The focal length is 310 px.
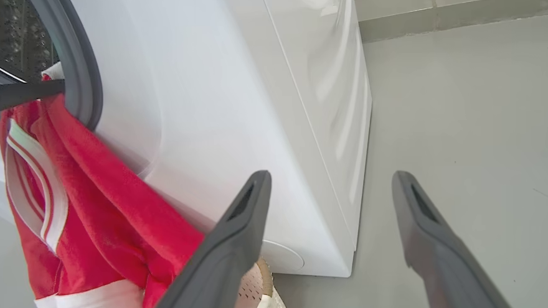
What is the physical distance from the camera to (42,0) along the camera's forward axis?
0.821 feet

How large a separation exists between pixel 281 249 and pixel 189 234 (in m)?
0.118

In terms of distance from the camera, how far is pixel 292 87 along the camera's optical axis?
275mm

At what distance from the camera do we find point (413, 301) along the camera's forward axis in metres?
0.401

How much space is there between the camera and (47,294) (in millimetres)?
394

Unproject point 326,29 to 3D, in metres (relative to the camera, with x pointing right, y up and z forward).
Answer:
(0.067, 0.159, 0.387)

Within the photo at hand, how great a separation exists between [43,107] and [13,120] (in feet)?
0.130

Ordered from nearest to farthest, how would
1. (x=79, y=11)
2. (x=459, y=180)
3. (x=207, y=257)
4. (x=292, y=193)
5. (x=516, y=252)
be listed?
(x=207, y=257) → (x=79, y=11) → (x=292, y=193) → (x=516, y=252) → (x=459, y=180)

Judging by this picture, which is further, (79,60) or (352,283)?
(352,283)

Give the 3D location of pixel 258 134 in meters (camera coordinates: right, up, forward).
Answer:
(-0.013, 0.016, 0.265)

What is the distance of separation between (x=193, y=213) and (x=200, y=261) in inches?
13.29

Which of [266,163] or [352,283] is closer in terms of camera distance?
[266,163]

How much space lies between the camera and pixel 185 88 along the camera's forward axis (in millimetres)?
251

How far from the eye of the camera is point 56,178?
0.377m

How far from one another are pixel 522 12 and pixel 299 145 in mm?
952

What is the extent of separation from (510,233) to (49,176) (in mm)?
612

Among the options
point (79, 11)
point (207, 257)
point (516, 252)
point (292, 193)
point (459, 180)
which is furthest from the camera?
point (459, 180)

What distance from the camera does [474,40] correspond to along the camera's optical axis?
81.1 cm

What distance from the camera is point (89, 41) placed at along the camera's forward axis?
10.73 inches

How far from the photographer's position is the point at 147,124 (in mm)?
318

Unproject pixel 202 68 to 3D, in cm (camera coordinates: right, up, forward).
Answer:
(-5.1, 6.1, 23.2)

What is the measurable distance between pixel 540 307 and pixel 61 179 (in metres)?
0.592

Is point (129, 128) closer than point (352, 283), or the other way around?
point (129, 128)
